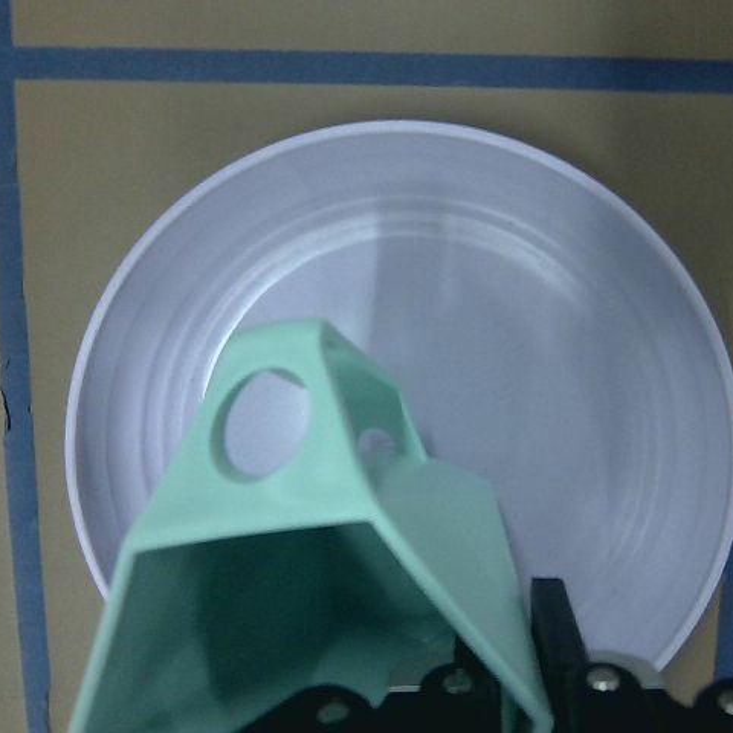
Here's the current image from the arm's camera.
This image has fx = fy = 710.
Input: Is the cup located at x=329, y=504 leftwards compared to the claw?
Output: yep
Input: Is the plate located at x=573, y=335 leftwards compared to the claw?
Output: nope
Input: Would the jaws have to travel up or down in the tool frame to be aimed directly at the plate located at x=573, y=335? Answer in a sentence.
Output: In the end effector's frame, the vertical direction toward the plate located at x=573, y=335 is up.
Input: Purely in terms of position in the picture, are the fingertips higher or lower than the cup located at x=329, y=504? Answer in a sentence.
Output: The fingertips are lower in the picture.
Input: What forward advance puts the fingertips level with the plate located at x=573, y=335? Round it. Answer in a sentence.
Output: In the pointing direction, the distance still to close between the jaws and the plate located at x=573, y=335 is 7 cm.
